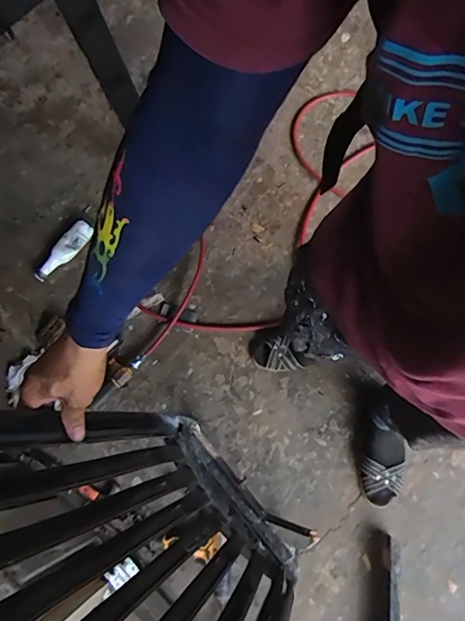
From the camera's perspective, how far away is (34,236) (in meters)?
1.463

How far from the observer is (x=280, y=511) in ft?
3.860

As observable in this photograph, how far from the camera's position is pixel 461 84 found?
0.192 meters

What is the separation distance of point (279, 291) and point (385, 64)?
1153 millimetres

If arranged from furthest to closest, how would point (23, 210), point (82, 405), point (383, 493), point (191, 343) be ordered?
point (23, 210), point (191, 343), point (383, 493), point (82, 405)

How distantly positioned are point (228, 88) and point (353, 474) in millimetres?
1090

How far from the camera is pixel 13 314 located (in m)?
1.415

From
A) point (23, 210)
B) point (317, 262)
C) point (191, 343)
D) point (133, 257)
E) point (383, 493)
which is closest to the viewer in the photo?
point (133, 257)

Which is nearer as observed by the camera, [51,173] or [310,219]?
[310,219]

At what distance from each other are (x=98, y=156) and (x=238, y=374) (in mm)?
832

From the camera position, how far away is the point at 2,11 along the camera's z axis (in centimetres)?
79.9

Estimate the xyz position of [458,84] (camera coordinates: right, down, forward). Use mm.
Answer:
(91, -91, 193)

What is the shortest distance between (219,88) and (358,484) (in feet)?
3.559

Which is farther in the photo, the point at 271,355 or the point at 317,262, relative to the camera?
the point at 271,355

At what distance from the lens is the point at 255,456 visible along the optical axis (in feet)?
4.024

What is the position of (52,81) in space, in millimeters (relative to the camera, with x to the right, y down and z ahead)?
(-585, -746, 1556)

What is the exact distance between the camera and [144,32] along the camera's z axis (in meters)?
1.595

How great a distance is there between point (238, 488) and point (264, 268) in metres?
0.686

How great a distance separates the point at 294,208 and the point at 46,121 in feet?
2.892

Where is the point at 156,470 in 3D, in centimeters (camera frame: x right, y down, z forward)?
(-11.4, 23.8, 70.8)

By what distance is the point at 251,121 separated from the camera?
0.325 m

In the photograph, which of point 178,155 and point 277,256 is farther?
point 277,256

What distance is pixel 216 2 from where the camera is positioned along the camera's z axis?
242 mm
